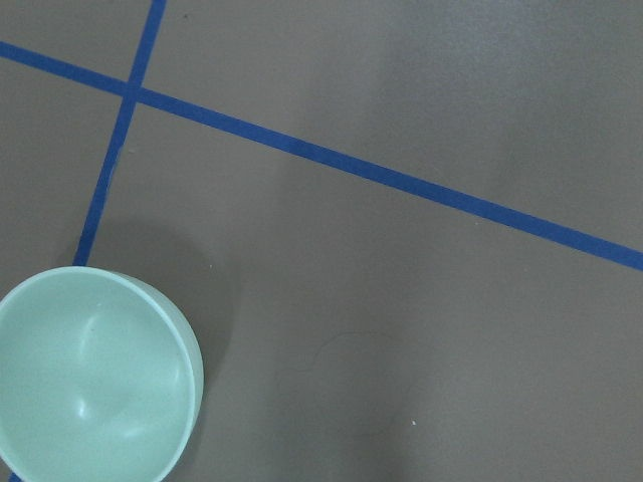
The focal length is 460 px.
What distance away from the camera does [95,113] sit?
309mm

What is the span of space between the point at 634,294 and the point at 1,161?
0.416 meters

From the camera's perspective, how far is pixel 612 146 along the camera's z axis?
0.264m

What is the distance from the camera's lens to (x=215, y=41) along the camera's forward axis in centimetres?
29.5

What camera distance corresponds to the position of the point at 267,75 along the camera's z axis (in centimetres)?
29.1

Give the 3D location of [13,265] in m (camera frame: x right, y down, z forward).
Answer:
(-0.217, 0.018, 0.325)

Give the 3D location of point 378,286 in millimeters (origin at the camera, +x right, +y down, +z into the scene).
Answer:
(35, 29, 287)

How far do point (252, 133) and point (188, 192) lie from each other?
0.057 metres

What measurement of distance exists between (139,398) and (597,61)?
0.350 m

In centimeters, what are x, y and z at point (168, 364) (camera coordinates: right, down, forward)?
(-10.1, 8.2, 30.5)

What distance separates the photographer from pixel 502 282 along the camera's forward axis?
0.277 meters

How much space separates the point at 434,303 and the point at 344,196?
0.086m

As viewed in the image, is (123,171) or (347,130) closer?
(347,130)

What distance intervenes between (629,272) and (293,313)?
19.9 centimetres

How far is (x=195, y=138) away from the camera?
30.0cm

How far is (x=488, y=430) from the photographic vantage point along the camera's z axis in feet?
0.927

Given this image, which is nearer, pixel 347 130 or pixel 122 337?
pixel 347 130

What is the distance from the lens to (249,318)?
301 millimetres

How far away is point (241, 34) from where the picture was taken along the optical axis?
292mm

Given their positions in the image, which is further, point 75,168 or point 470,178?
point 75,168

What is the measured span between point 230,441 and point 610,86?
1.045 ft
